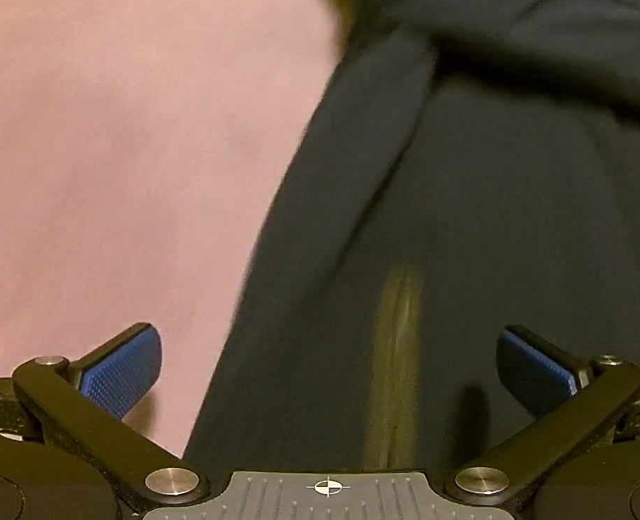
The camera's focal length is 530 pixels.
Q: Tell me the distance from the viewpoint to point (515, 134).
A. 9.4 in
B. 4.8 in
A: A. 9.4 in
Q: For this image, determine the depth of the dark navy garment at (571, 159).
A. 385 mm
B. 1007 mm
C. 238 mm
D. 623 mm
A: C. 238 mm
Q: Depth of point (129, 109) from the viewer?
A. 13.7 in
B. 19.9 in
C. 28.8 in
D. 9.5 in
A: D. 9.5 in
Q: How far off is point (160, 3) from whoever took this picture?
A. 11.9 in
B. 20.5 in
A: A. 11.9 in
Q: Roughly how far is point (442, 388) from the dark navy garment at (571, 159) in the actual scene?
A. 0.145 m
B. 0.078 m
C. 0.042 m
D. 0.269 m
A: A. 0.145 m
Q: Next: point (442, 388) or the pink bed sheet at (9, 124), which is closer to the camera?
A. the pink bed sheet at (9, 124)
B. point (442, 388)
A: B. point (442, 388)
